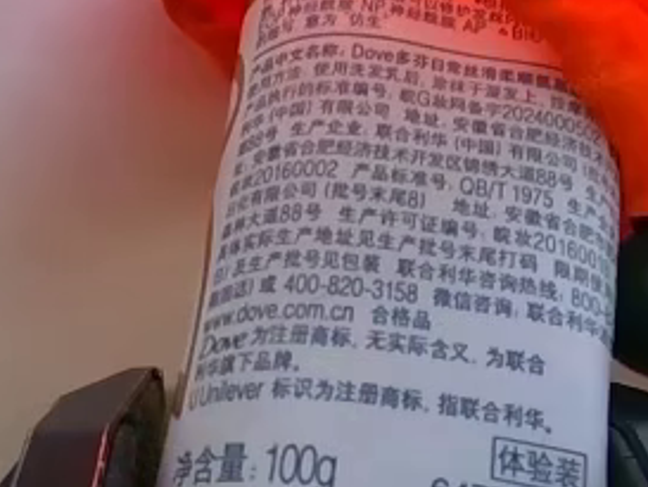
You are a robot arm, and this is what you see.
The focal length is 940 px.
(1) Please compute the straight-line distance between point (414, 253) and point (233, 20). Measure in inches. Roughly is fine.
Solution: They're about 2 inches apart.
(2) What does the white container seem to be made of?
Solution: It seems to be made of plastic.
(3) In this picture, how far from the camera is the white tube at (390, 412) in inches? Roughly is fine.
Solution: The depth is 3 inches.
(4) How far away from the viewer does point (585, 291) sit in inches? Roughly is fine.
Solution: It's roughly 3 inches from the lens.
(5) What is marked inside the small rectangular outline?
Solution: The Chinese characters 体验装
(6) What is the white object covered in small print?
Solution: A Dove hair product container
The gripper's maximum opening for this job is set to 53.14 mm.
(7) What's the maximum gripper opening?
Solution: 53.14 mm
